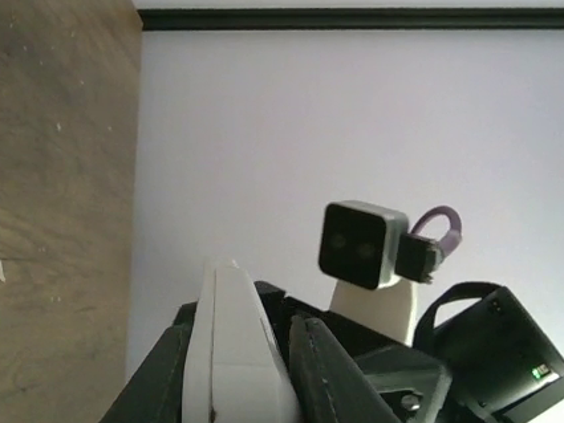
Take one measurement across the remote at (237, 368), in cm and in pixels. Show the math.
Real size ≈ 1.4 cm
Edges: (185, 368), (285, 368)
Apparent size = 285 - 185 = 100 px
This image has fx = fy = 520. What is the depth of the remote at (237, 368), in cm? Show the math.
Distance = focal length · real size / apparent size = 520 · 1.4 / 100 = 7.3 cm
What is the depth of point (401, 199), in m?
0.851
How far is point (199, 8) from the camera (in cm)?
89.3
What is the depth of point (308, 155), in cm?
86.8
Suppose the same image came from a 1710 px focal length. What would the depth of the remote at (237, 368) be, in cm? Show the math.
Distance = focal length · real size / apparent size = 1710 · 1.4 / 100 = 23.9 cm
